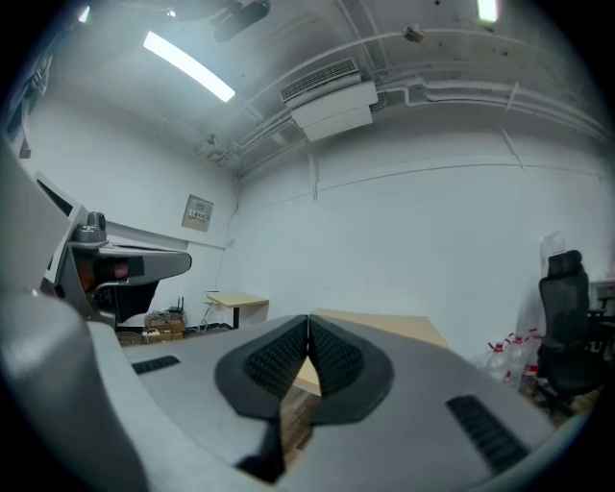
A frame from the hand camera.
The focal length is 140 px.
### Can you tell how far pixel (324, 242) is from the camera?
136 centimeters.

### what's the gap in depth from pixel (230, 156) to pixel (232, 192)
34 centimeters.

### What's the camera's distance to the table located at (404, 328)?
70 centimeters.

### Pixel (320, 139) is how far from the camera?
169 centimeters.

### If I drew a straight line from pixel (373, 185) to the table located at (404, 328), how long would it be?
117 centimeters.

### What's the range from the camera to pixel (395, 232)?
107 centimeters.

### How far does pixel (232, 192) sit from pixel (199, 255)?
113 centimeters.

